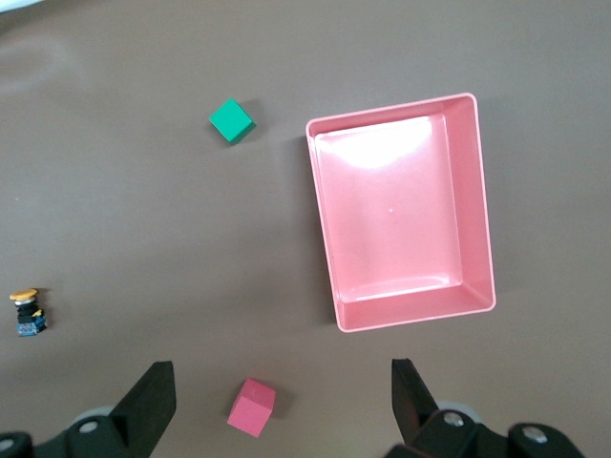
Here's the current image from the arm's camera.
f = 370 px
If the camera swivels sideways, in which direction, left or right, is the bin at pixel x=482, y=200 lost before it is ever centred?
left

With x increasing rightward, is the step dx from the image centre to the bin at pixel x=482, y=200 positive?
yes

